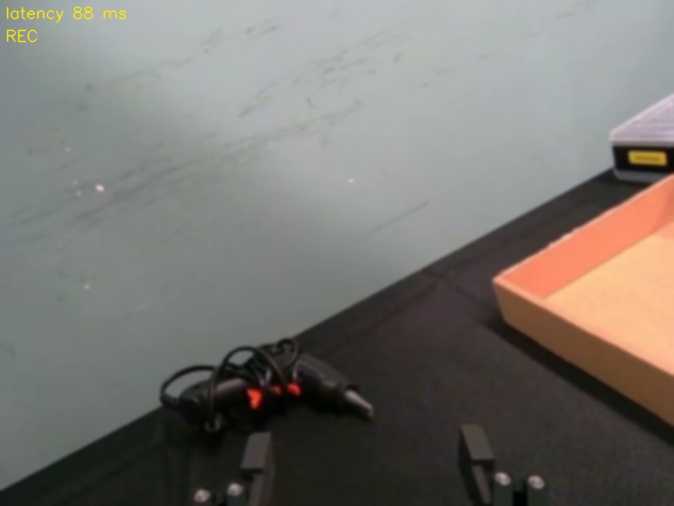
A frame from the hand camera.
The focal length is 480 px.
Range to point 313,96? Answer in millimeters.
674 mm.
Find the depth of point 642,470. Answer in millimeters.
224 mm.
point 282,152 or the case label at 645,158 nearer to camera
The case label at 645,158.
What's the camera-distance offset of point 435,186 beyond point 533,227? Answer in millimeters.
297 mm.
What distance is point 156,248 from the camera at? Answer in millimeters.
675 mm.
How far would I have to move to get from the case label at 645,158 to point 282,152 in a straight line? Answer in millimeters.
445 mm.
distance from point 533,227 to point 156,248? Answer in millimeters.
495 mm.
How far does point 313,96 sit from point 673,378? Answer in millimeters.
566 mm.
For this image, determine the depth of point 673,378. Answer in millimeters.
221 mm.
